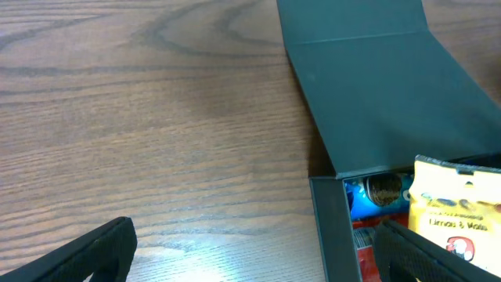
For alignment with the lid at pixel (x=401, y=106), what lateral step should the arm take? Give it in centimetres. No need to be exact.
right: 16

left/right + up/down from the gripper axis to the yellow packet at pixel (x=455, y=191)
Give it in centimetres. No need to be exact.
right: 15; down: 4

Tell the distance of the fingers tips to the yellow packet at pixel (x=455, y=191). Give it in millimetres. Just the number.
180

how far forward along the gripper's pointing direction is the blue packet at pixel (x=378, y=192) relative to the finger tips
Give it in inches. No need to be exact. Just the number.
5

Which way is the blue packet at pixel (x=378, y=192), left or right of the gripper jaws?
right

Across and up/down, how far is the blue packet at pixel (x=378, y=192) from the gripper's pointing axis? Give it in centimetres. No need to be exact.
right: 13; down: 9

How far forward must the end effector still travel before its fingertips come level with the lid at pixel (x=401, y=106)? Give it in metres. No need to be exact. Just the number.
0.18

